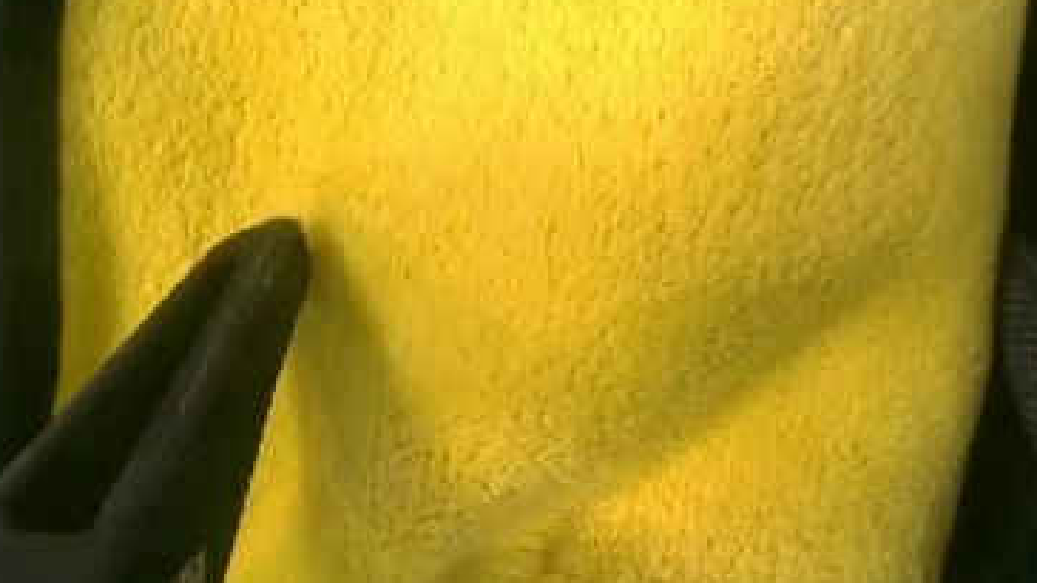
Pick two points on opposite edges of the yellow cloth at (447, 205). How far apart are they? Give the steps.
True size ≈ 12.3 cm
Edge pixels: (64, 176), (996, 247)
Apparent size = √((996 - 64)² + (247 - 176)²) = 935 px
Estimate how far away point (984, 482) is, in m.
0.137
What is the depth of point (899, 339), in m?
0.110
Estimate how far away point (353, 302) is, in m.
0.120
